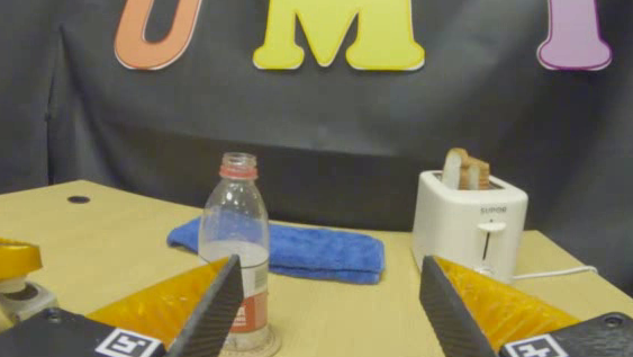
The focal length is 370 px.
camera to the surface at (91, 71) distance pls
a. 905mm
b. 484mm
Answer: a. 905mm
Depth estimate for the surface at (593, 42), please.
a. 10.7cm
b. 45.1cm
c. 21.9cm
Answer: b. 45.1cm
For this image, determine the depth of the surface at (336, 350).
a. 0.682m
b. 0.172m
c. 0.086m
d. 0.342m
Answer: d. 0.342m
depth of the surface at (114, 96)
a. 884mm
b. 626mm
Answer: a. 884mm
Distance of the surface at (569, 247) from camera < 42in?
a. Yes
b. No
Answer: a. Yes
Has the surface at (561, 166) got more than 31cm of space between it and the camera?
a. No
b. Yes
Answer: b. Yes
